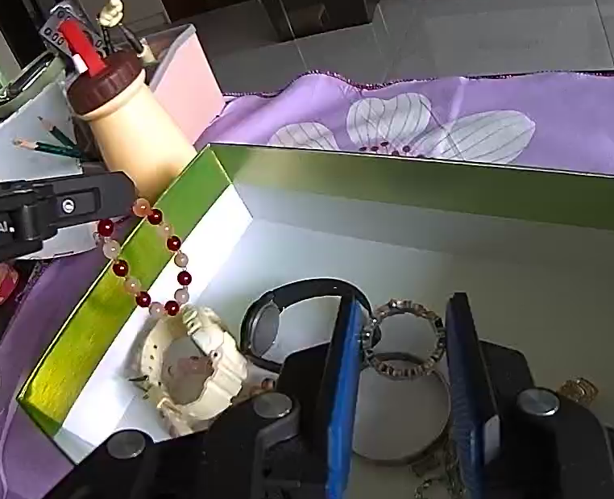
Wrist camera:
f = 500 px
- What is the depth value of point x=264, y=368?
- That's 26.2 centimeters.
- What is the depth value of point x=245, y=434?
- That's 7.7 centimeters.
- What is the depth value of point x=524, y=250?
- That's 24.2 centimeters.
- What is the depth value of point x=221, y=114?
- That's 50.1 centimeters.
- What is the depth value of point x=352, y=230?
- That's 31.1 centimeters.
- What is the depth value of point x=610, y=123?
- That's 29.6 centimeters.
